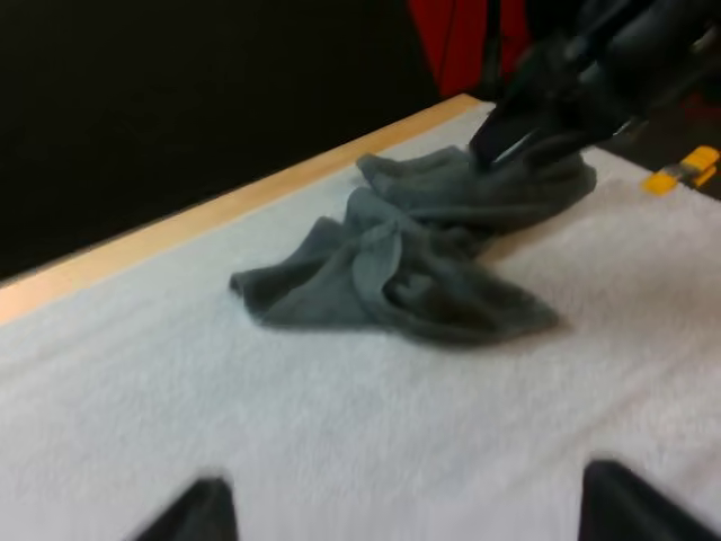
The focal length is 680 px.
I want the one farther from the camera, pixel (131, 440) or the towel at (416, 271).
the towel at (416, 271)

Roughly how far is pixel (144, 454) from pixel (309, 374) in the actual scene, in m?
~0.137 m

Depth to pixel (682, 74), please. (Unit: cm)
~37.2 cm

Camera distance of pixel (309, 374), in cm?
~56.1 cm

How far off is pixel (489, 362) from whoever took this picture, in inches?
~21.9 in

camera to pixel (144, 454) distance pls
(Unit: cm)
~51.2 cm

